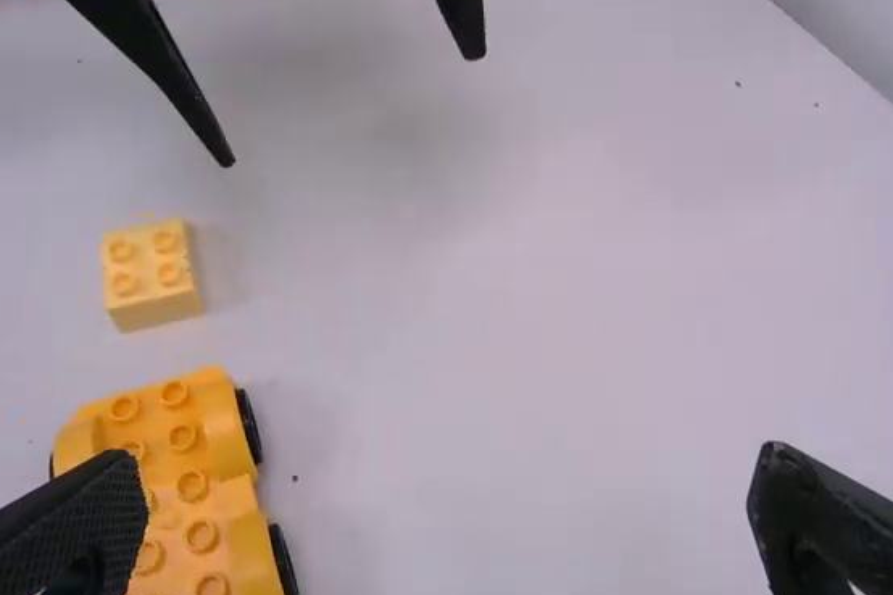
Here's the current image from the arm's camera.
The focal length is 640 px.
If the right half of the photo were blacked out, could you still see the wheel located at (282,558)? Answer: Yes.
Working up from the photo's lower edge, would the yellow block located at (150,284) be met sooner than the wheel? Answer: No.
Would an arrow drawn from the gripper pointing away from the wheel aim to the left or right? Answer: Right.
